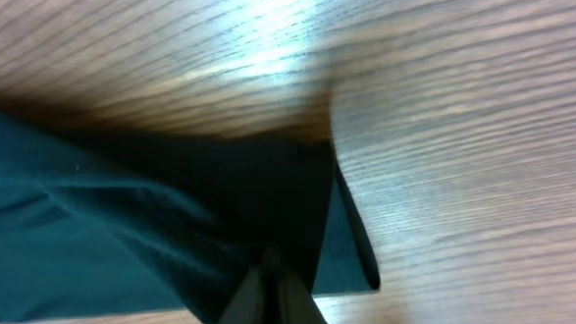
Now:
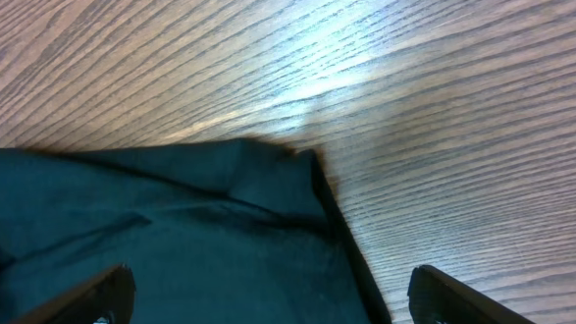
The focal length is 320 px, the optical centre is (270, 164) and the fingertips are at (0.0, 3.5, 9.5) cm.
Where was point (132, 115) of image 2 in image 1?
[111, 58]
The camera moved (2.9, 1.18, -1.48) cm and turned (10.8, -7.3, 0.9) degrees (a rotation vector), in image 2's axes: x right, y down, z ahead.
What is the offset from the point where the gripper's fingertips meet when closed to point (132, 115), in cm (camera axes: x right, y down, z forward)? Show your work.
Same point in image 1: (111, 58)
Lens distortion: small
Without the rotation = (111, 58) rotated by (-10.8, 7.3, -0.9) degrees = (163, 127)
Shift in x = 163 − 132 = 31 px
Pixels from centre = 163 − 270 = -107 px
Depth = (focal length × move right − pixels from centre × move ahead) ÷ shift = (320 × 2.9 − (-107) × (-1.48)) ÷ 31 = (928 − 158.36) ÷ 31 = 769.64 ÷ 31 = 24.8 cm
Right of the camera = (x − centre x) × depth ÷ focal length = (132 − 270) × 24.8 ÷ 320 = -10.7 cm
Down from the camera = (y − centre y) × depth ÷ focal length = (115 − 164) × 24.8 ÷ 320 = -3.8 cm
Offset = (right, down, depth) − fingertips = (-10.7, -3.8, 24.8) − (0.0, 3.5, 9.5) = (-10.7, -7.3, 15.3) cm
Between the fingers? no
